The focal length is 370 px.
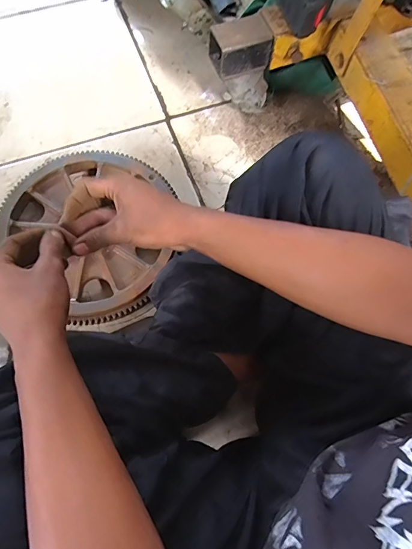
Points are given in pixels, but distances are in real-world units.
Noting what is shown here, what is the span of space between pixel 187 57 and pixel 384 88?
437 mm

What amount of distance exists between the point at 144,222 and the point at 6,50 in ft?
2.42

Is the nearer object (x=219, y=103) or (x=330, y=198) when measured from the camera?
(x=330, y=198)

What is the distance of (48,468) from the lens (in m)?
0.27

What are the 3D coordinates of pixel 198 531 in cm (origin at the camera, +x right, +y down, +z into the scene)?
(-0.7, 24.6, 35.8)

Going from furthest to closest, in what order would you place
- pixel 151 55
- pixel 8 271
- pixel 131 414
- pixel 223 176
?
1. pixel 151 55
2. pixel 223 176
3. pixel 131 414
4. pixel 8 271

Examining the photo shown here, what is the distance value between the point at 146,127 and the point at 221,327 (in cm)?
49.8

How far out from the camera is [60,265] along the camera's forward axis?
35.2cm

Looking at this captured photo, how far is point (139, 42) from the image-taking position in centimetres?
84.7

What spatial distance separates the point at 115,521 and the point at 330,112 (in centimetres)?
82.4

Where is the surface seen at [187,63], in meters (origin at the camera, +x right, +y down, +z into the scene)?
(-0.040, -0.464, 0.824)

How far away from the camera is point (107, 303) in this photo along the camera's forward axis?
59.6cm

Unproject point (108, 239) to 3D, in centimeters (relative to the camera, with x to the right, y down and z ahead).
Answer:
(-10.1, -3.6, 38.7)

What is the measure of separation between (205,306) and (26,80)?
67.6 centimetres

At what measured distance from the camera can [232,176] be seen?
0.74 meters

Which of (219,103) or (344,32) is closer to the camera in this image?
(344,32)

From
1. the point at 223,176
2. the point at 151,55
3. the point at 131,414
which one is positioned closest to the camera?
the point at 131,414

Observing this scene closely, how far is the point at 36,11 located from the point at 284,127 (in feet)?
2.19

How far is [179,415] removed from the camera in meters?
0.42

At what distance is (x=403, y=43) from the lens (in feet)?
2.92

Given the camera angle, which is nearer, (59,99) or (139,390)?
(139,390)

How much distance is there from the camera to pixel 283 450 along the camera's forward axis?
41.7 cm

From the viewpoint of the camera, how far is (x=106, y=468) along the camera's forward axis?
0.28m
